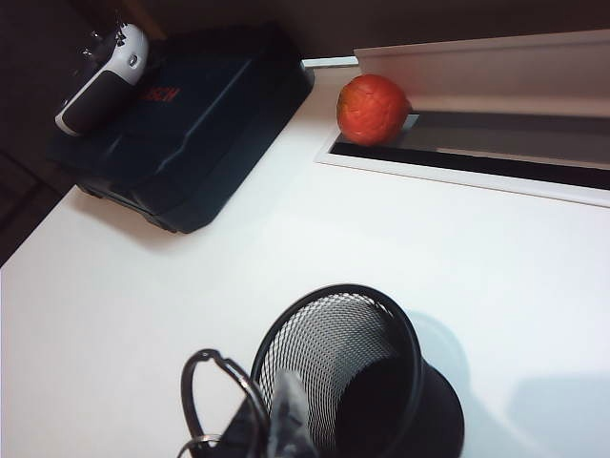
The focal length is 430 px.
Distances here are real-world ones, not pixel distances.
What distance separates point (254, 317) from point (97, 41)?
49.9cm

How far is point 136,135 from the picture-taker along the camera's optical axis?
533mm

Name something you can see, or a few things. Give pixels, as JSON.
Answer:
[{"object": "key ring", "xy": [217, 391]}, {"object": "open mesh cup", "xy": [355, 370]}]

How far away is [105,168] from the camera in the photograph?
20.47 inches

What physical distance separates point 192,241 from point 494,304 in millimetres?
342

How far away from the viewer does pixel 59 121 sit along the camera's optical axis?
579 millimetres

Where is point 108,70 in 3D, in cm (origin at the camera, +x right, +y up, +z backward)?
(-25.8, 20.1, -55.7)

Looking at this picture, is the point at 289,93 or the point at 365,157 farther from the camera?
the point at 289,93

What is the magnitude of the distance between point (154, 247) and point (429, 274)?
0.353 metres

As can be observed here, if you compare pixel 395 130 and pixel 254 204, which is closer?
pixel 395 130

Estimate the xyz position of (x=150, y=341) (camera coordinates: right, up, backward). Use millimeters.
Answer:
(-162, -114, -439)

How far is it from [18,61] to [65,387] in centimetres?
240.0

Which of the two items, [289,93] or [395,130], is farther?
[289,93]

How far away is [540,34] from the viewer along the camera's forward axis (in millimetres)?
341

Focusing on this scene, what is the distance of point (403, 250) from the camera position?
1.158 feet

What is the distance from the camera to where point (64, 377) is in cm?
47.4

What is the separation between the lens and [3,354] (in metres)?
0.569

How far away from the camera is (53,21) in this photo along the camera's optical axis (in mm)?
2285
